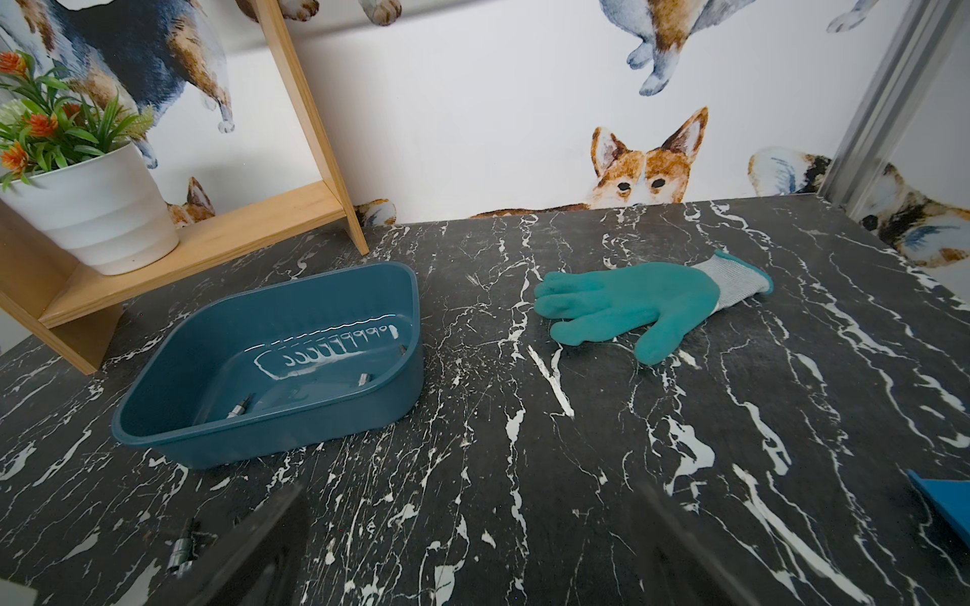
How far are you from the teal work glove? Measure from the fingertips.
I'd put it at 288 mm.
